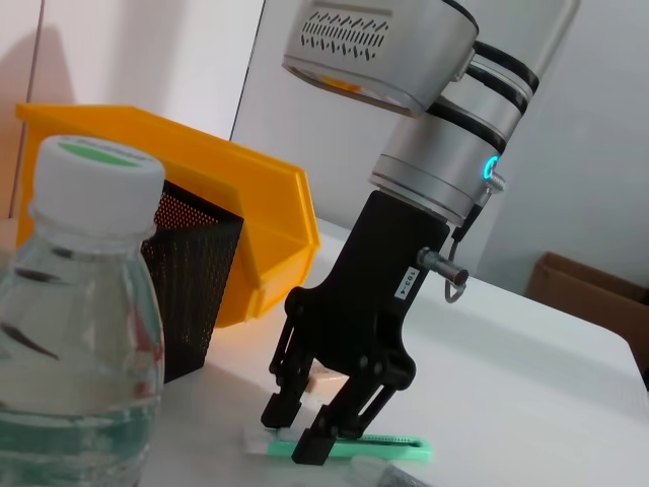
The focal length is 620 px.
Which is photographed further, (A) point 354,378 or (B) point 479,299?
(B) point 479,299

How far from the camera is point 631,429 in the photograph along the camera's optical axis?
53.7 cm

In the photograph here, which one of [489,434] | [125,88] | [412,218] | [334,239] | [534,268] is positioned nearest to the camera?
[412,218]

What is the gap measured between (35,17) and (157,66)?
0.633 feet

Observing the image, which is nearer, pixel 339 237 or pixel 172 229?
pixel 172 229

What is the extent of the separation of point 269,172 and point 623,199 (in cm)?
248.4

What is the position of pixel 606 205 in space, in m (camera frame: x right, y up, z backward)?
(1.230, 0.176, -2.655)

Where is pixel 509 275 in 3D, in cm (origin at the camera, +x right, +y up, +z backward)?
(87.2, -13.1, -282.2)

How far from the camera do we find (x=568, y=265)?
273.6 cm

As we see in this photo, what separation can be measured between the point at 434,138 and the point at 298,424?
0.641 feet

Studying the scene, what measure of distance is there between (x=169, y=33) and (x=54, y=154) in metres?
0.59

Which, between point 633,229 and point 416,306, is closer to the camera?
point 416,306

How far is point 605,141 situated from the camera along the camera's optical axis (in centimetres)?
258.4

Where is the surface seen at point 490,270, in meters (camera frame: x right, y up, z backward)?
(0.789, -0.108, -2.836)

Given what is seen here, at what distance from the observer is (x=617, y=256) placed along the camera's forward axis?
2701mm

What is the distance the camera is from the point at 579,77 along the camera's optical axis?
253.5 cm

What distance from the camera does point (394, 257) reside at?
0.32 meters

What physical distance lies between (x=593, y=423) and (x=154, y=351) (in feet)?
1.51

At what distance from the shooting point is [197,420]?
362 millimetres

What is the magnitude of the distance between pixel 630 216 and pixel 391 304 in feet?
8.72

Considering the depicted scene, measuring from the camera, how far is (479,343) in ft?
2.02

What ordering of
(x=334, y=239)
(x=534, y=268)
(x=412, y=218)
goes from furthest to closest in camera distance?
(x=534, y=268) > (x=334, y=239) > (x=412, y=218)

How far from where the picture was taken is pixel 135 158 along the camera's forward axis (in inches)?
6.50
